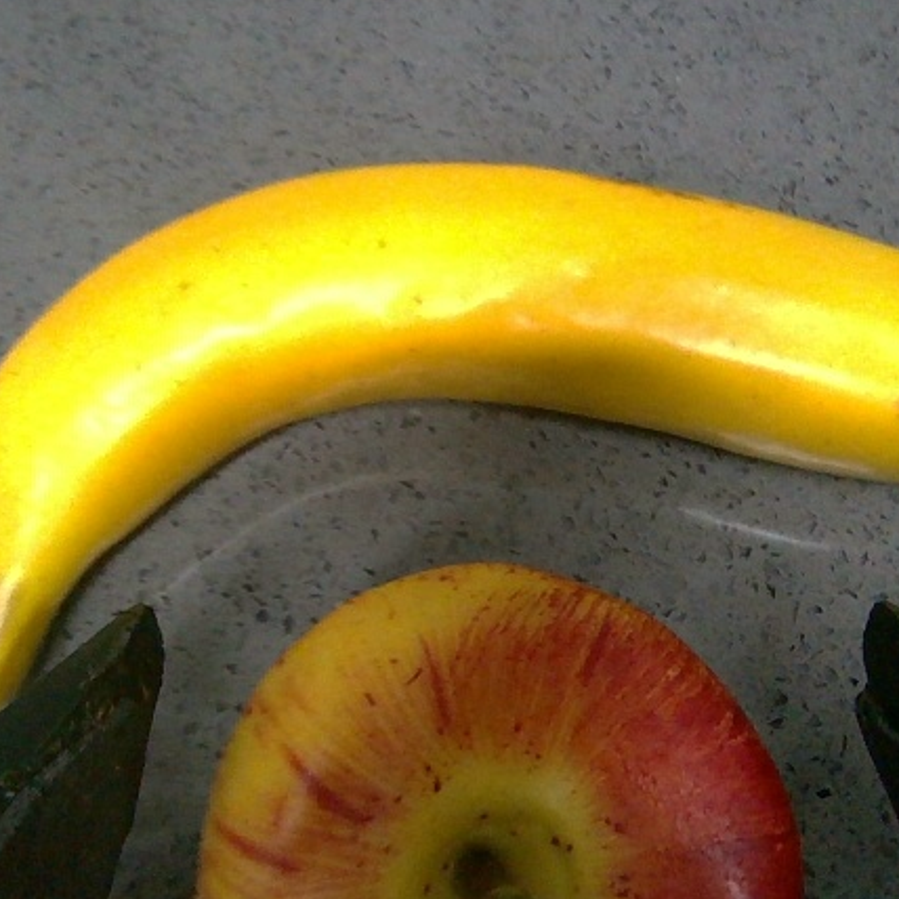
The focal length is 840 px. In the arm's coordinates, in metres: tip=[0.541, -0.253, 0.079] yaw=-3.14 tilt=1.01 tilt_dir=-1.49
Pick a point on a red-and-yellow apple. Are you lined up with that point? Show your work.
Red-and-yellow apple: at (507, 778)
Going straight down, the gripper lands at: (495, 619)
Offset right in the image ~ 0.001 m
Offset up in the image ~ -0.020 m
Image right, in the arm's axes = (cos(yaw), sin(yaw)) = (cos(-3.14), sin(-3.14)) = (-1.000, -0.002)
Image up, in the arm's axes = (-sin(yaw), cos(yaw)) = (0.002, -1.000)
Move = offset right * image right + offset up * image up = 0.001 * (-1.000, -0.002) + (-0.020) * (0.002, -1.000) = (-0.001, 0.020) m
New position = tip + move = (0.541, -0.253) + (-0.001, 0.020) = (0.540, -0.233) m
Distance to move = sqrt((-0.001)**2 + 0.020**2) = 0.02002 m
Lined up (within 0.02 m)? 0.02002 >= 0.02, so no
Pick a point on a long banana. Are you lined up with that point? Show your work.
Long banana: at (486, 337)
Going straight down, the gripper lands at: (495, 619)
Offset right in the image ~ 0.000 m
Offset up in the image ~ 0.050 m
Image right, in the arm's axes = (cos(yaw), sin(yaw)) = (cos(-3.14), sin(-3.14)) = (-1.000, -0.002)
Image up, in the arm's axes = (-sin(yaw), cos(yaw)) = (0.002, -1.000)
Move = offset right * image right + offset up * image up = 0.000 * (-1.000, -0.002) + 0.050 * (0.002, -1.000) = (0.000, -0.050) m
New position = tip + move = (0.541, -0.253) + (0.000, -0.050) = (0.541, -0.303) m
Distance to move = sqrt(0.000**2 + (-0.050)**2) = 0.050 m
Lined up (within 0.02 m)? 0.050 >= 0.02, so no
